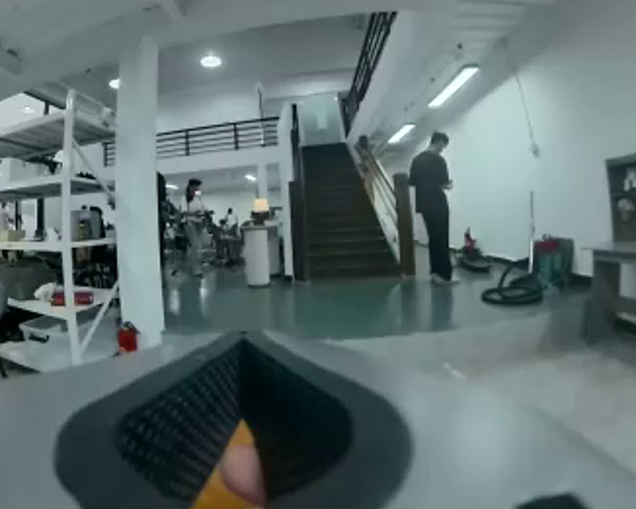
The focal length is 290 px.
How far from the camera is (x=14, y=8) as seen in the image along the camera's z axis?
0.98 meters

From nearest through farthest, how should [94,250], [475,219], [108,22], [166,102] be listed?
[108,22], [94,250], [475,219], [166,102]

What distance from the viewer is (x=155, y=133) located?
6.285ft

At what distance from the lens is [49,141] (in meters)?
1.63

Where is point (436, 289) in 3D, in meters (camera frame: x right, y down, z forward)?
(1.209, 0.379, 3.106)

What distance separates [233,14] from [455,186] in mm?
4263

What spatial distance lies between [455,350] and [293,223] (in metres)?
2.41

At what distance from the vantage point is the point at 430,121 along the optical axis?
5.07 meters

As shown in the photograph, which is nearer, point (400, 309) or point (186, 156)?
point (400, 309)

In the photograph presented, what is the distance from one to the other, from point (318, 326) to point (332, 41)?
725.2cm

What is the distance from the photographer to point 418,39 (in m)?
2.59

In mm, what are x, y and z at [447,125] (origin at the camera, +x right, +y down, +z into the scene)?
(2218, -1998, 4527)

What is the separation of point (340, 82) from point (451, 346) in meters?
7.59

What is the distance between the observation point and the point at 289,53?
651.9 cm

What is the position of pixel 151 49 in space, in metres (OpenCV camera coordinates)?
(-1.304, -1.635, 1.736)

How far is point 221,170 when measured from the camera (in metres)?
7.51

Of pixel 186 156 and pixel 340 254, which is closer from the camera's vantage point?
pixel 340 254

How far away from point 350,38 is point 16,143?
7.66 m

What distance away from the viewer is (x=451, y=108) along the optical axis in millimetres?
4260

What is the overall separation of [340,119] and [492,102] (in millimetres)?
5019

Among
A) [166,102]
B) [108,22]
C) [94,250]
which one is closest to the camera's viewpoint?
[108,22]

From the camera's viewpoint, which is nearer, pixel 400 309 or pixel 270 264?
pixel 400 309

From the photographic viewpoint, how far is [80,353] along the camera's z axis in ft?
4.79
